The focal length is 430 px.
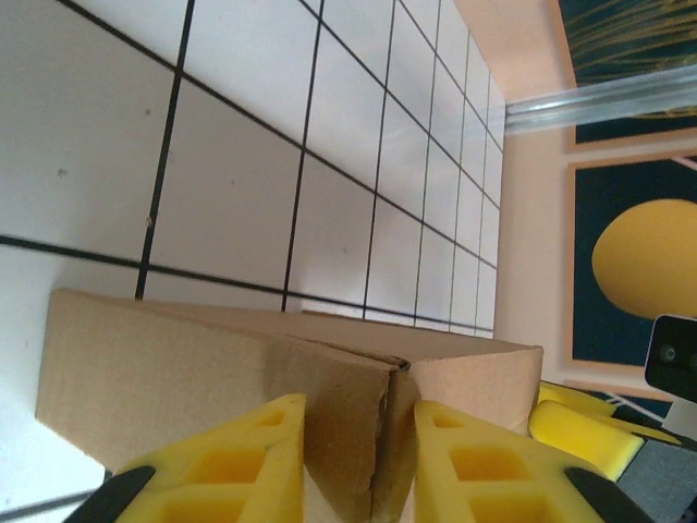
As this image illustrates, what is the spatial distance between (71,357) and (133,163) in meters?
0.091

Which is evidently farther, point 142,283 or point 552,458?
point 142,283

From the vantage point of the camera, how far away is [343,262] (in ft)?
1.112

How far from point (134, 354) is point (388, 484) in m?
0.090

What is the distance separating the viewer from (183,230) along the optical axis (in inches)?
8.66

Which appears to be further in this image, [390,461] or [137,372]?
[137,372]

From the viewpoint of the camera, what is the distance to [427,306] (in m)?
0.471

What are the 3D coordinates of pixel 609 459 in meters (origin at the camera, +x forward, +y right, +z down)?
(0.170, 0.105, 0.078)

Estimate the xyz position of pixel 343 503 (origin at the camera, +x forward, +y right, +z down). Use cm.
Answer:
(8.3, -0.1, 4.7)

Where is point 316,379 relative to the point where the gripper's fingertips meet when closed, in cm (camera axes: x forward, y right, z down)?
(-0.3, -0.8, -1.0)

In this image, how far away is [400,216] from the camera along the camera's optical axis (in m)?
0.419

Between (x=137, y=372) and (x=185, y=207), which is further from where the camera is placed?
(x=185, y=207)

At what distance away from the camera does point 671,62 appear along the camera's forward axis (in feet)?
1.995

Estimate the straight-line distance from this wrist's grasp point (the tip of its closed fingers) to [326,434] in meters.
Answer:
0.008

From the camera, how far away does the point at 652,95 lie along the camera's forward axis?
25.38 inches

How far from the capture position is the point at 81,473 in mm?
179

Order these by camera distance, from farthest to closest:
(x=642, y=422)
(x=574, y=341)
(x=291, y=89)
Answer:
(x=574, y=341) → (x=291, y=89) → (x=642, y=422)

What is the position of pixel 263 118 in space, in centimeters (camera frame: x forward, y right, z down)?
(26.6, -5.2, -9.0)

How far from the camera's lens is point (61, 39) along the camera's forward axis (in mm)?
173

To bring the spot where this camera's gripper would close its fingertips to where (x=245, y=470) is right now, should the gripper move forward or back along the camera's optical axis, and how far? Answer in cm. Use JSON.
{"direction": "back", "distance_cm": 2.4}

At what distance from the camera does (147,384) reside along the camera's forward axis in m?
0.127

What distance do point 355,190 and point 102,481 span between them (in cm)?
25.5

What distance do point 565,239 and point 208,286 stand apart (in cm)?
62.8

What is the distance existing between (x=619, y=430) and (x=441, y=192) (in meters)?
0.367

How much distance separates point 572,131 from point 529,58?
161 mm

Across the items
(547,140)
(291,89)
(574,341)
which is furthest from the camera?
(547,140)

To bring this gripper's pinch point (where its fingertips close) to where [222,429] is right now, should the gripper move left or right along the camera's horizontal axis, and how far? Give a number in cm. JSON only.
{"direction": "left", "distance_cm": 2.3}
